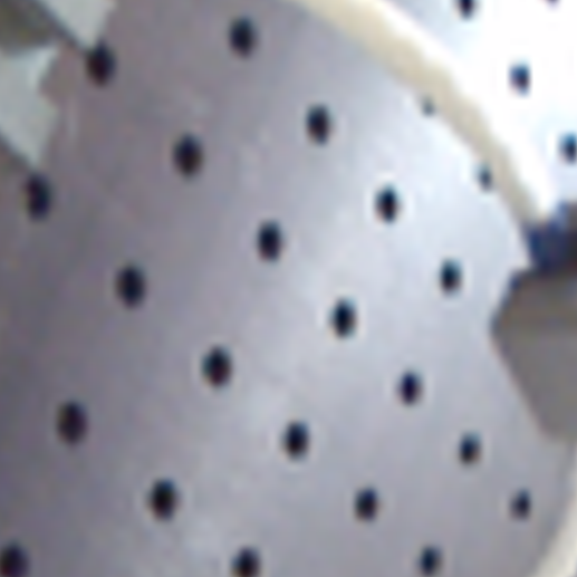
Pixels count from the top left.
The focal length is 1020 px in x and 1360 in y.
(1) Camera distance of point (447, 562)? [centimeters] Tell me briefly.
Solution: Point (447, 562) lies at roughly 25.9cm from the camera.
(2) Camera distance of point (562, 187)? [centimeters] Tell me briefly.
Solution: Point (562, 187) lies at roughly 28.2cm from the camera.
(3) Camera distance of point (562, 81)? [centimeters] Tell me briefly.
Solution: Point (562, 81) lies at roughly 28.2cm from the camera.
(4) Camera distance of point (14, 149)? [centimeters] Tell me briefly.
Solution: Point (14, 149) lies at roughly 16.4cm from the camera.
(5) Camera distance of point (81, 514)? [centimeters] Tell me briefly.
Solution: Point (81, 514) lies at roughly 20.1cm from the camera.
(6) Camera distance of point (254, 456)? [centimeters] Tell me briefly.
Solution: Point (254, 456) lies at roughly 22.5cm from the camera.
